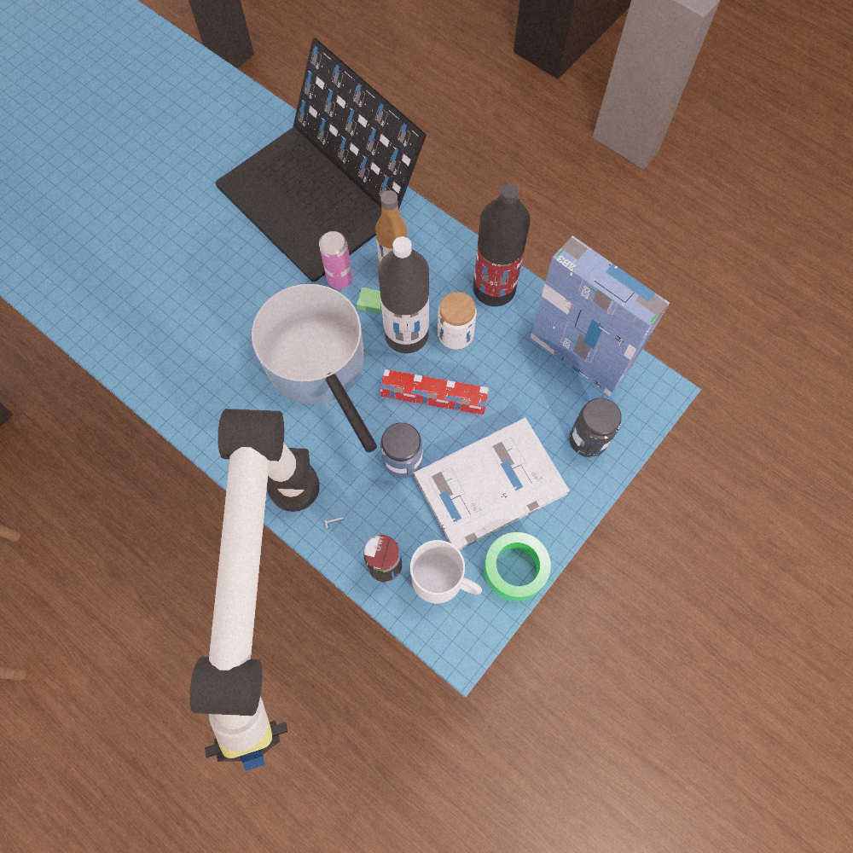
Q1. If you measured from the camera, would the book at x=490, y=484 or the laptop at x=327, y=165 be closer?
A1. The book

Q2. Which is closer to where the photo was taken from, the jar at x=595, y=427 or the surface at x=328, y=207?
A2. The jar at x=595, y=427

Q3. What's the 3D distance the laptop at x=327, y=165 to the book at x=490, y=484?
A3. 0.79 m

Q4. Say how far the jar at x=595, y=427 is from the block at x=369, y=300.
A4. 0.52 m

